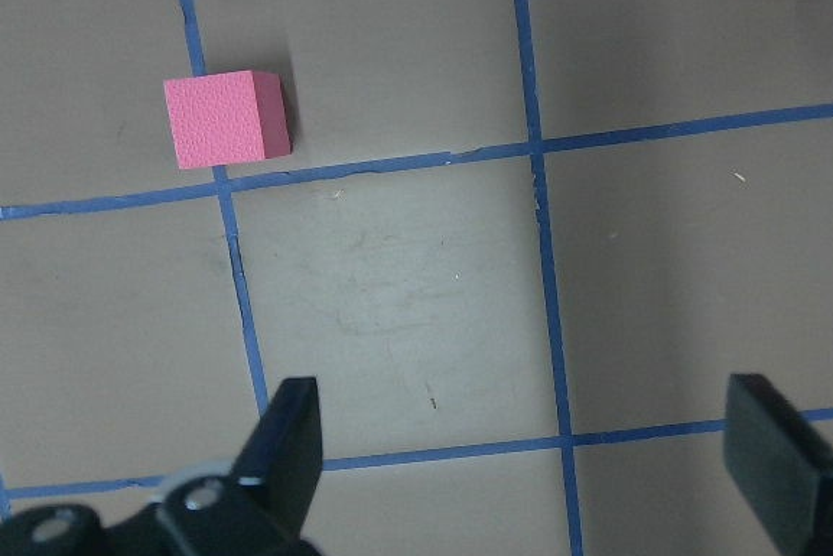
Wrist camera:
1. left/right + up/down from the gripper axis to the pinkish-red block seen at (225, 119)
left 181 mm and up 46 mm
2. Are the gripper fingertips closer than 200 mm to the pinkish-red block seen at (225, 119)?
no
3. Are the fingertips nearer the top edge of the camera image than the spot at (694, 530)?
yes
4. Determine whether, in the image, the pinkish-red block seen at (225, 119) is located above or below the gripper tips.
above
